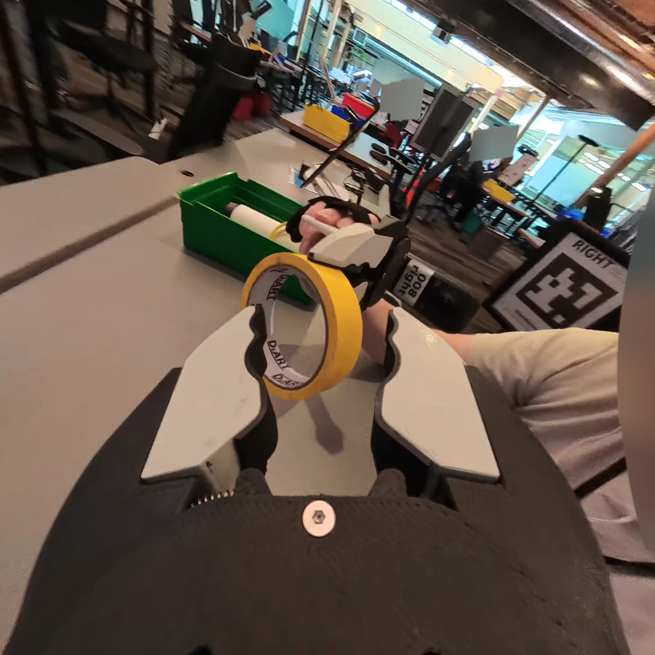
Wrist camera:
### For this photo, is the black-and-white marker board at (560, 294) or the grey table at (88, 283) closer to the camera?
Pretty sure it's the grey table.

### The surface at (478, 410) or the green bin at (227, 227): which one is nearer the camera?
The closer one is the surface at (478, 410).

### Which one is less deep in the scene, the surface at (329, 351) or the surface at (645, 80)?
The surface at (329, 351) sits closer.

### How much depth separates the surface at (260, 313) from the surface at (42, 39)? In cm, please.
Estimated 145.8 cm.

